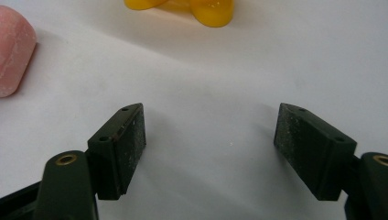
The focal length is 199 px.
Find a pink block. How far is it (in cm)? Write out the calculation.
Position in the image: (14, 55)
Endpoints: (18, 12), (18, 87)
Apparent size = 87 - 12 = 75 px
Physical size ~ 4.4 cm
Distance = focal length * physical size / apparent size = 199 * 4.4 / 75 = 11.7 cm
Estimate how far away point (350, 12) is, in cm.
15.4
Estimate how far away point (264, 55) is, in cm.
13.3
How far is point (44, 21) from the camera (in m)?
0.148
